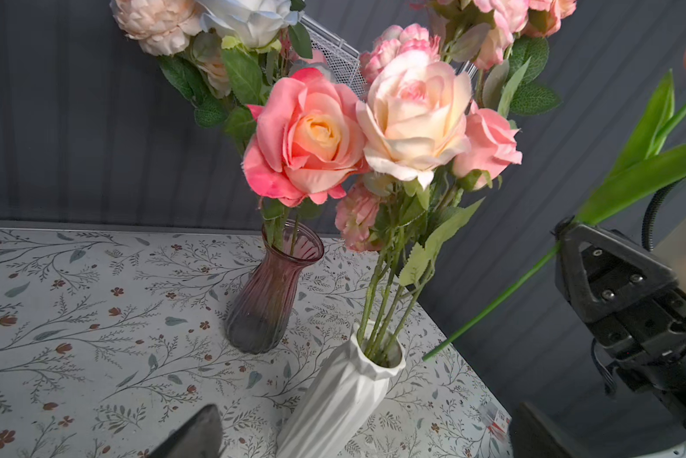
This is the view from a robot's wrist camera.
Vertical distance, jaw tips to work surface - 376 mm.
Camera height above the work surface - 458 mm.
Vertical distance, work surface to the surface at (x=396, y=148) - 429 mm.
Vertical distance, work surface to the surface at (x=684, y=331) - 429 mm.
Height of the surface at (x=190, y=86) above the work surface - 354 mm.
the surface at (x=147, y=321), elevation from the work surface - 0 mm.
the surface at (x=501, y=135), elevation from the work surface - 465 mm.
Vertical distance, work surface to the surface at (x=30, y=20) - 285 mm.
